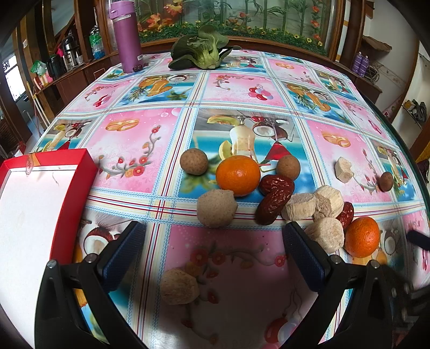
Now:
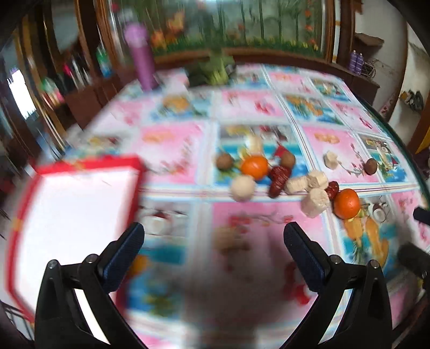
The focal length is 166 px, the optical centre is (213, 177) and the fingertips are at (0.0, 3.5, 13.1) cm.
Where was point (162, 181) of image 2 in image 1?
[114, 186]
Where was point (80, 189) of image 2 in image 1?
[30, 189]
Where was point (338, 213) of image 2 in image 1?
[349, 250]
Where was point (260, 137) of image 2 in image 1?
[251, 131]
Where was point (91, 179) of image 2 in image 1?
[42, 176]
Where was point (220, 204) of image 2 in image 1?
[182, 227]
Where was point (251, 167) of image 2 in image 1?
[233, 176]
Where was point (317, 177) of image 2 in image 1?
[330, 199]
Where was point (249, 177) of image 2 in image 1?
[229, 193]
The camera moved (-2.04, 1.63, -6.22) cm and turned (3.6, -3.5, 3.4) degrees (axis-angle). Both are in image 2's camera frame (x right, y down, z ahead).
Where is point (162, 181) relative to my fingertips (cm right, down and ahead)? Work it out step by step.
In image 1: (114, 186)
Lens distortion: too large to triangulate
Depth by eye ≈ 20.0 cm
Right of the camera ≈ -6.3 cm
Down from the camera ≈ 0.6 cm
From the fingertips = (right, down, depth) − fingertips = (-6.3, 0.6, 20.0) − (0.0, 3.5, 13.1) = (-6.3, -2.9, 6.9) cm
Between the fingers? no
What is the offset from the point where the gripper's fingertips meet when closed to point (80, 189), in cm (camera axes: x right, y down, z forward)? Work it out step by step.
In image 1: (30, 189)
Lens distortion: too large to triangulate
Depth by eye ≈ 19.0 cm
Right of the camera ≈ -20.1 cm
Down from the camera ≈ 2.0 cm
From the fingertips = (right, down, depth) − fingertips = (-20.1, 2.0, 19.0) − (0.0, 3.5, 13.1) = (-20.1, -1.5, 5.9) cm
Between the fingers? no
